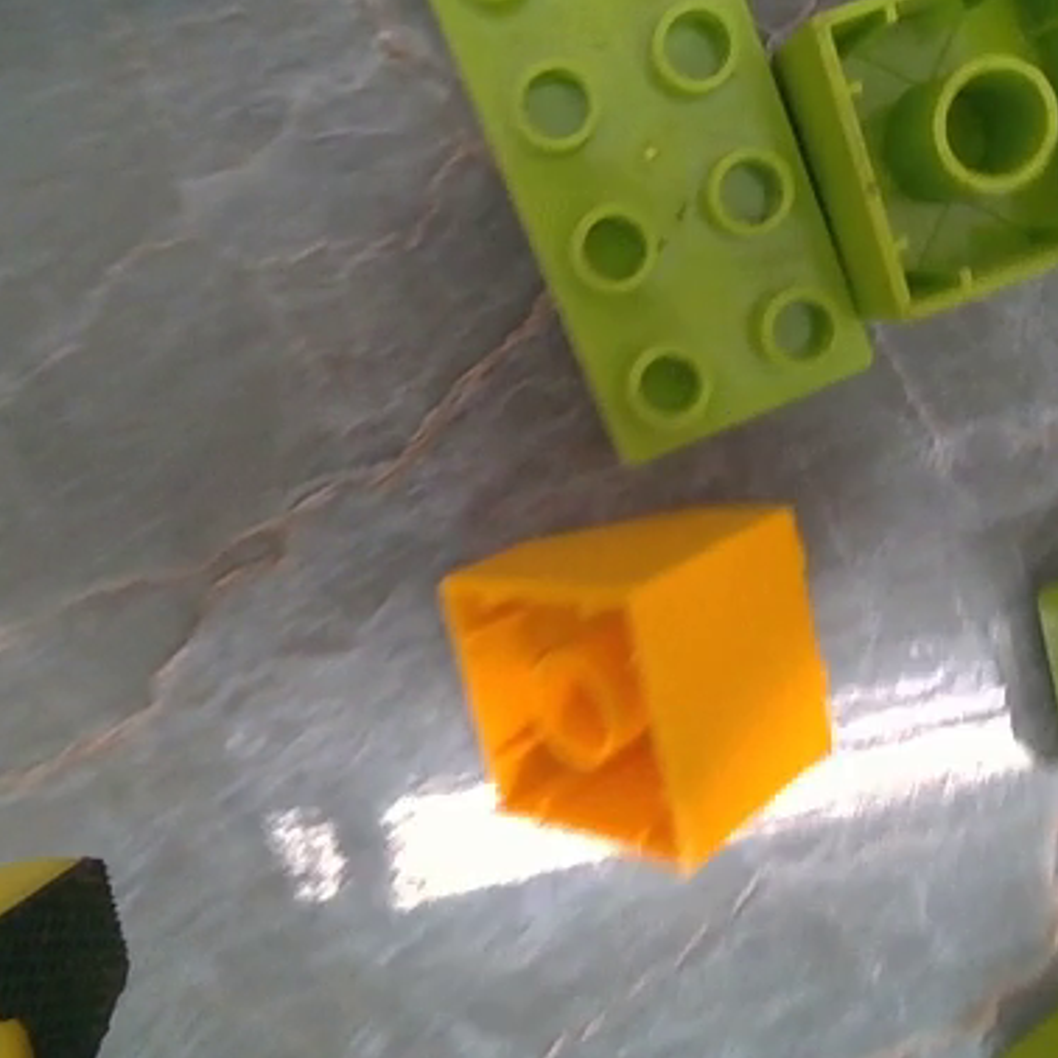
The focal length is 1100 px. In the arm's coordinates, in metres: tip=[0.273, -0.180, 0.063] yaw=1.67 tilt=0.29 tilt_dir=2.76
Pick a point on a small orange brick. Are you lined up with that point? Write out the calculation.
Small orange brick: at (642, 670)
Going straight down, the gripper lands at: (606, 767)
Error right in the picture ≈ 0.002 m
Error up in the picture ≈ 0.015 m
Picture right, in the arm's axes = (cos(yaw), sin(yaw)) = (cos(1.67), sin(1.67)) = (-0.099, 0.995)
Picture up, in the arm's axes = (-sin(yaw), cos(yaw)) = (-0.995, -0.099)
Move = error right · picture right + error up · picture up = 0.002 · (-0.099, 0.995) + 0.015 · (-0.995, -0.099) = (-0.015, 0.001) m
New position = tip + move = (0.273, -0.180) + (-0.015, 0.001) = (0.258, -0.179) m
Distance to move = √((-0.015)² + 0.001²) = 0.015 m
Lined up (within 0.02 m)? 0.015 < 0.02, so yes
